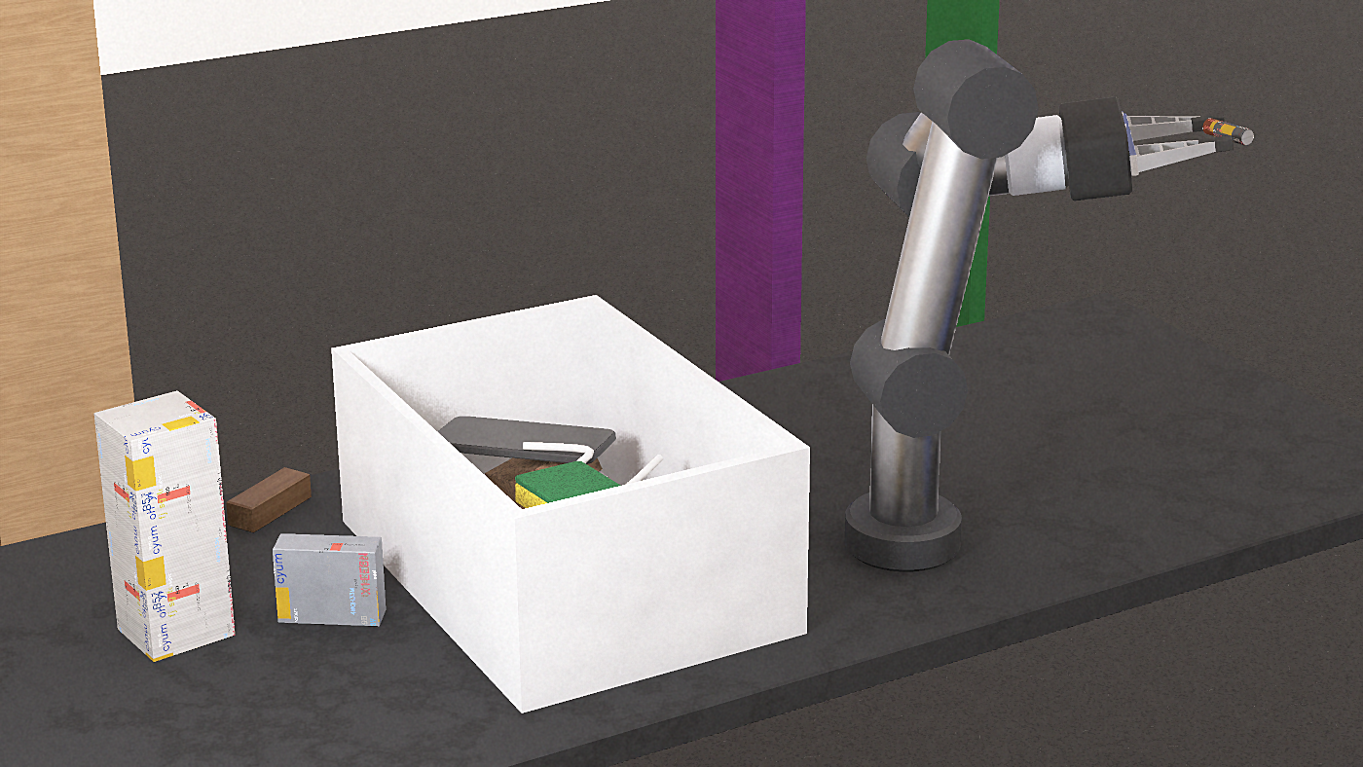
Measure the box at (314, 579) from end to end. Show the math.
Actual span ≈ 9.1 cm
Endpoints: (275, 578), (383, 581)
Span in pixels = √((383 − 275)² + (581 − 578)²) = 108 px
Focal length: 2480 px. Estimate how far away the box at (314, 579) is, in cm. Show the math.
Depth = focal length × actual span ÷ span in pixels = 2480 × 9.1 ÷ 108 = 209.0 cm
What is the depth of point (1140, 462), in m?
2.343
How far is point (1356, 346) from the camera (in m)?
4.859
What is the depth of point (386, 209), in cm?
561.9
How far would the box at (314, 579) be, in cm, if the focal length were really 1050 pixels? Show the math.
Depth = focal length × actual span ÷ span in pixels = 1050 × 9.1 ÷ 108 = 88.5 cm
